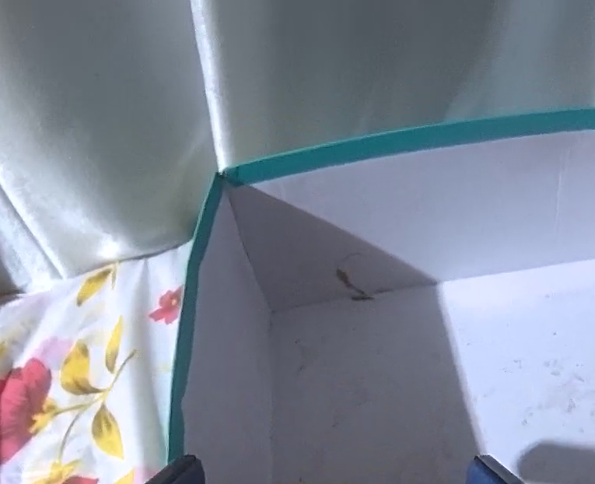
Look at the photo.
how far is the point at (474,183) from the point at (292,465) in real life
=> 16.8 centimeters
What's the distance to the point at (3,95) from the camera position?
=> 29.9 centimeters
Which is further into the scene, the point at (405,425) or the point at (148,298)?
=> the point at (148,298)
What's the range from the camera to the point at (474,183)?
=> 28.7 centimeters
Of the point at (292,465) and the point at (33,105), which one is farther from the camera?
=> the point at (33,105)
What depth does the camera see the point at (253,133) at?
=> 35.9 centimeters
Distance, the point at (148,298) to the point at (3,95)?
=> 16.5 centimeters
